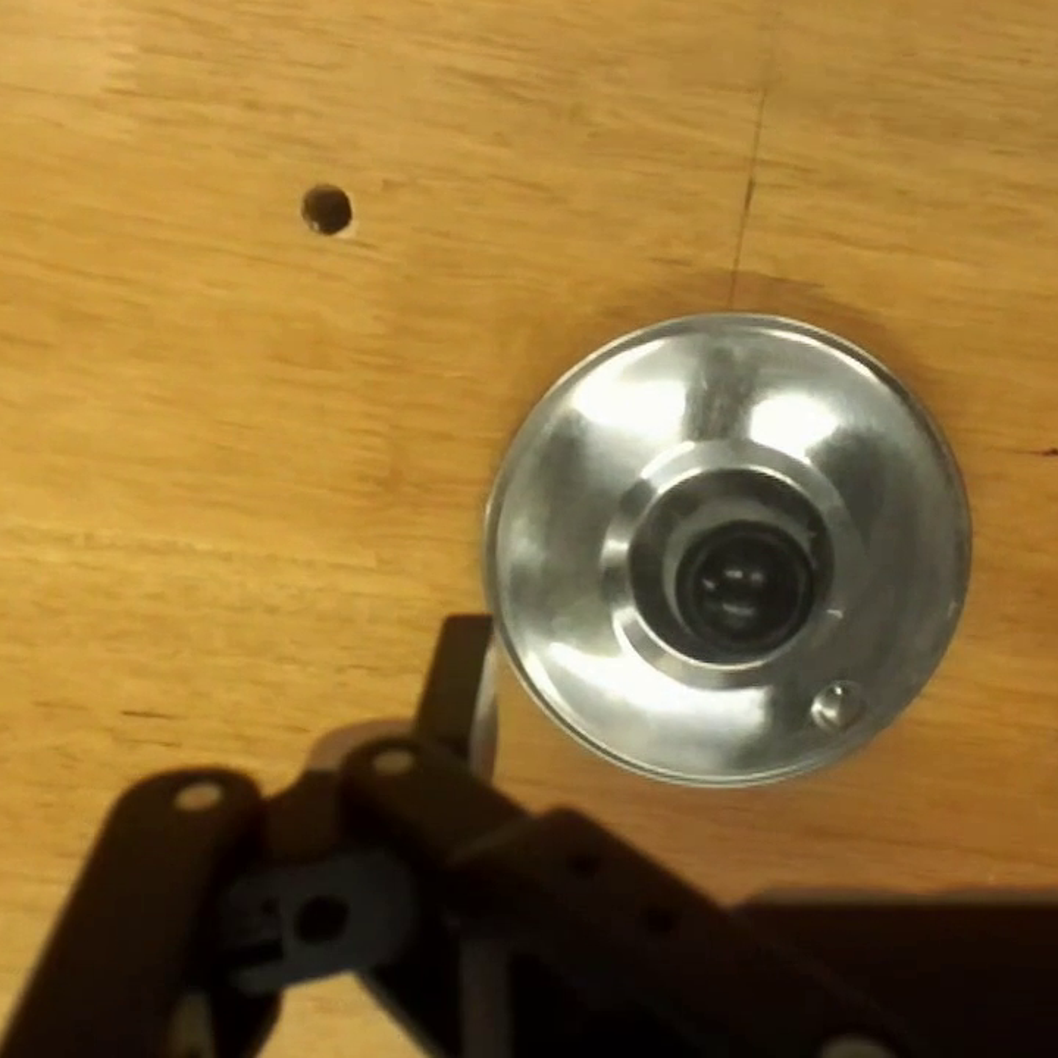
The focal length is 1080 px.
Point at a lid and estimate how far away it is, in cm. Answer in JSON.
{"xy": [728, 531], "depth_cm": 19.4}
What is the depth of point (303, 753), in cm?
22.9
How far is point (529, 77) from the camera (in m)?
0.203
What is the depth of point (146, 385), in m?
0.215
